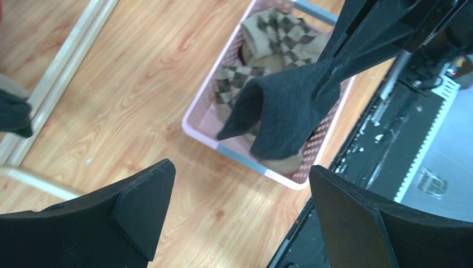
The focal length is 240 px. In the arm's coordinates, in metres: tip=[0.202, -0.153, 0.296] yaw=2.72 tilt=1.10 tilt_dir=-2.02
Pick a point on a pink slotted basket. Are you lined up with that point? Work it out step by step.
Pink slotted basket: at (202, 125)
Going straight down, the gripper lands at: (233, 183)
Gap right in the image ≈ -0.058 m
Gap up in the image ≈ 0.102 m
Image right, in the arm's axes = (cos(yaw), sin(yaw)) = (cos(2.72), sin(2.72)) = (-0.912, 0.409)
Image up, in the arm's axes = (-sin(yaw), cos(yaw)) = (-0.409, -0.912)
Move = gap right · image right + gap up · image up = -0.058 · (-0.912, 0.409) + 0.102 · (-0.409, -0.912) = (0.011, -0.117) m
New position = tip + move = (0.202, -0.153) + (0.011, -0.117) = (0.213, -0.270) m
Length of the move = √(0.011² + (-0.117)²) = 0.118 m
Lined up (within 0.02 m)? 0.118 ≥ 0.02, so no
